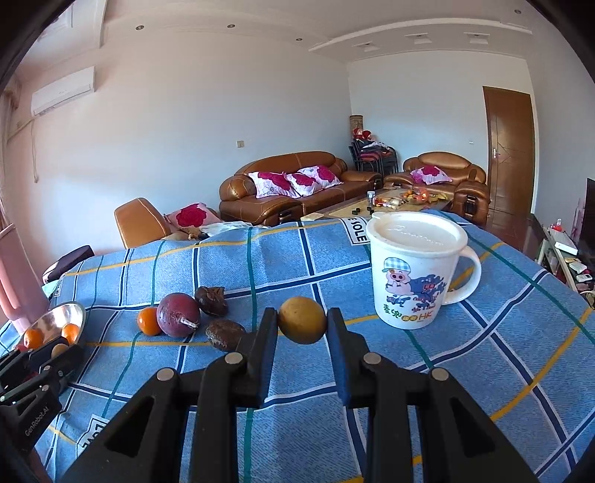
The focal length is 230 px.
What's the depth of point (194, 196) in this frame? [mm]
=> About 2368 mm
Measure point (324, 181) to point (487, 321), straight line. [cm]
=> About 278.0 cm
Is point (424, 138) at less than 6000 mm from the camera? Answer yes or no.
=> Yes
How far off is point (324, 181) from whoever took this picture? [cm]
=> About 275.6 cm
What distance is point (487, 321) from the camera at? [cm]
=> About 16.3 cm
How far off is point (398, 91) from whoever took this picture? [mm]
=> About 3008 mm
